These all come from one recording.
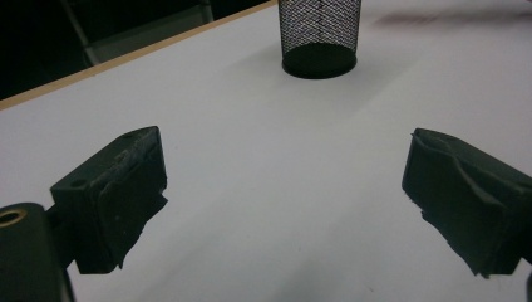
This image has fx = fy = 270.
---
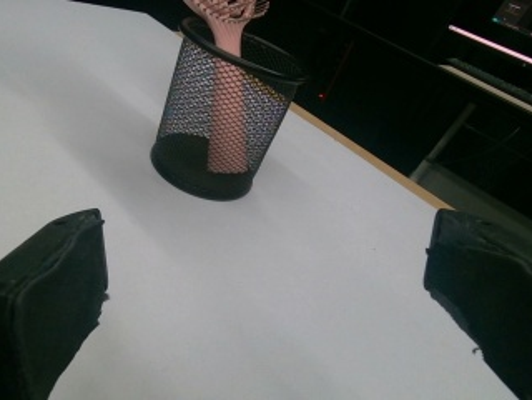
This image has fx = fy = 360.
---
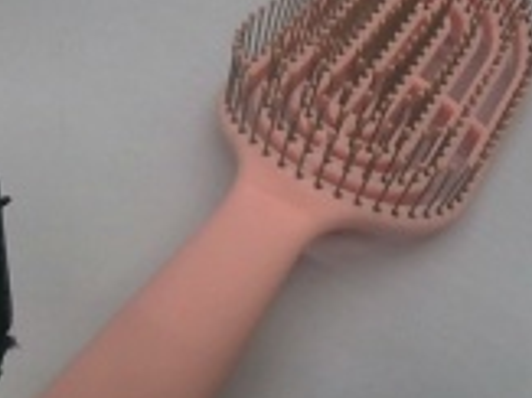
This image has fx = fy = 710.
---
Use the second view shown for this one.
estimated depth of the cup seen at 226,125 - 22.9 centimetres
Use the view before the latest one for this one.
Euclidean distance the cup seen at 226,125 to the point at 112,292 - 12.0 centimetres
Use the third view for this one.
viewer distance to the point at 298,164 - 15.9 centimetres
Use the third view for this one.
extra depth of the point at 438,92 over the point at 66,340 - 4.4 centimetres
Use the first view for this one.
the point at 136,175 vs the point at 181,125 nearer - The point at 136,175
